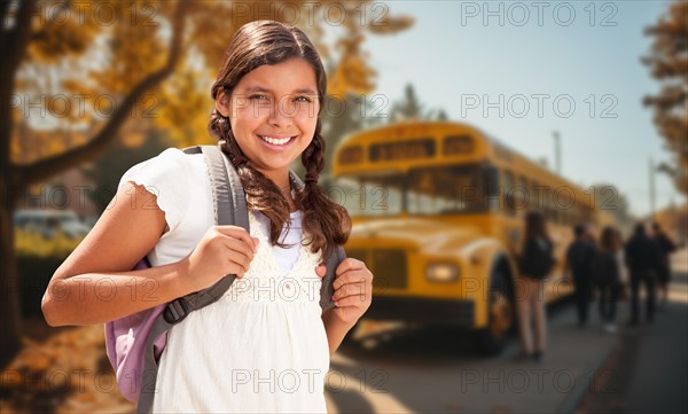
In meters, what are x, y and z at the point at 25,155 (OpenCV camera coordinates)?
(-6.37, -1.03, 11.96)

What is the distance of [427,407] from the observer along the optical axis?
489 centimetres

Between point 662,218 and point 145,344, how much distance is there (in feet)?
190

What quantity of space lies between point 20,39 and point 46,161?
137 centimetres

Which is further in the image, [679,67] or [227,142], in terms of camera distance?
[679,67]

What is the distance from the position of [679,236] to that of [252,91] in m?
54.1

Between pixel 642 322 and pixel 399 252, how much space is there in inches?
227

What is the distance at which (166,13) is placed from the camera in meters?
7.26

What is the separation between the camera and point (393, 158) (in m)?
7.25

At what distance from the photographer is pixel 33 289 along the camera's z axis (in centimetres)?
845

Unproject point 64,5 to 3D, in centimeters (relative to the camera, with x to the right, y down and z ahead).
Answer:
(-340, -246, 727)

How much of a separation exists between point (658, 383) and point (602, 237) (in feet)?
11.1

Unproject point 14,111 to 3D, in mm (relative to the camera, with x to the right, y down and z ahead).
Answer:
(-3893, -1124, 7051)

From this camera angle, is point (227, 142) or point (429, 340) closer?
point (227, 142)

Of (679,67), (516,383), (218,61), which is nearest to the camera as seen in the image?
(516,383)

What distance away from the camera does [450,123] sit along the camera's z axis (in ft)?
23.3

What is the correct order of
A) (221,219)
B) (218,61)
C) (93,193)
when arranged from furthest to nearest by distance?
(93,193), (218,61), (221,219)

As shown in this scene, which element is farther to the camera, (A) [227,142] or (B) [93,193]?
(B) [93,193]

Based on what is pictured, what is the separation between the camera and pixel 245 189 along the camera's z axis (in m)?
1.23

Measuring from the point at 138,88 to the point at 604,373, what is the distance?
6.14m

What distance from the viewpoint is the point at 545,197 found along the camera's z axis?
9.23 meters

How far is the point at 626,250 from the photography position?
922 centimetres

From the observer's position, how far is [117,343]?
1252 millimetres
